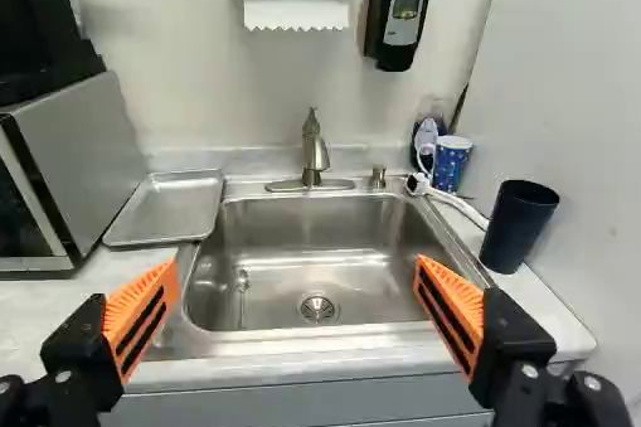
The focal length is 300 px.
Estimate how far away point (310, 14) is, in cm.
57.1
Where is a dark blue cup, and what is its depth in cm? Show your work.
Position in the image: (520, 226)
Edges: (505, 273), (532, 182)
Span in the image = sqrt((532 - 505)**2 + (273 - 182)**2) = 95 px
Real span ~ 18.2 cm
Depth = focal length * real span / span in the image = 300 * 18.2 / 95 = 57.5 cm
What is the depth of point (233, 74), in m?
0.800
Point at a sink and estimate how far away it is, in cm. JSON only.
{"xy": [314, 258], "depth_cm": 89.0}
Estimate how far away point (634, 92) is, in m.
0.409
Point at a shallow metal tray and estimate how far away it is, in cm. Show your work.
Position in the image: (165, 210)
Edges: (120, 211), (218, 205)
Span in the image = sqrt((218 - 120)**2 + (211 - 205)**2) = 98 px
Real span ~ 24.1 cm
Depth = focal length * real span / span in the image = 300 * 24.1 / 98 = 73.8 cm
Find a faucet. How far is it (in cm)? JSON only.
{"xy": [314, 151], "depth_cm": 62.6}
